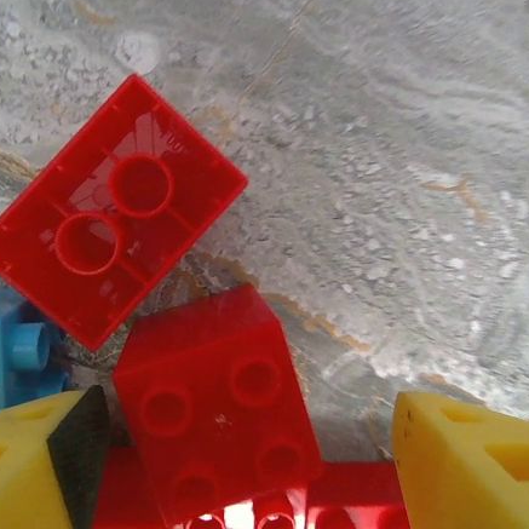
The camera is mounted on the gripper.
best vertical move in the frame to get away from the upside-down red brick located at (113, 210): down
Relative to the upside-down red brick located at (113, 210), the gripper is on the right.
